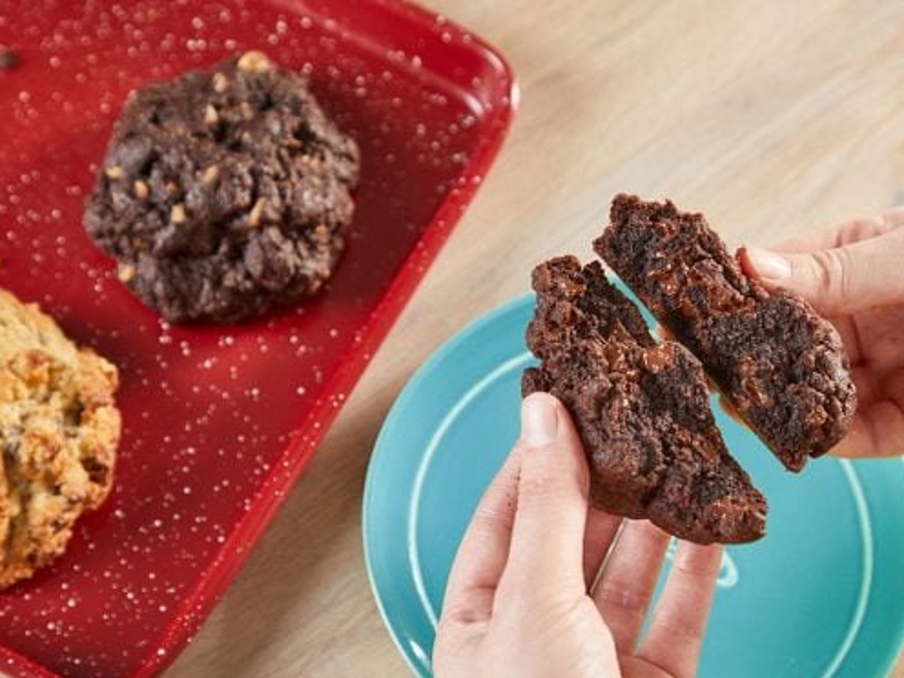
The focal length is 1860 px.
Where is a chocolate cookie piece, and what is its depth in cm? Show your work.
Position in the image: (638, 410)
Edges: (536, 268), (729, 542)
Apparent size = sqrt((729 - 536)**2 + (542 - 268)**2) = 335 px
Actual size ~ 8.7 cm
Depth = focal length * actual size / apparent size = 1860 * 8.7 / 335 = 48.3 cm
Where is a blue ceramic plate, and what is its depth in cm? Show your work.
Position in the image: (762, 602)
Edges: (380, 449), (899, 646)
Apparent size = sqrt((899 - 380)**2 + (646 - 449)**2) = 555 px
Actual size ~ 17.5 cm
Depth = focal length * actual size / apparent size = 1860 * 17.5 / 555 = 58.6 cm
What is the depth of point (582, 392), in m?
0.483
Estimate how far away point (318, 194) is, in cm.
61.5
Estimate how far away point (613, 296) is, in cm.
50.5
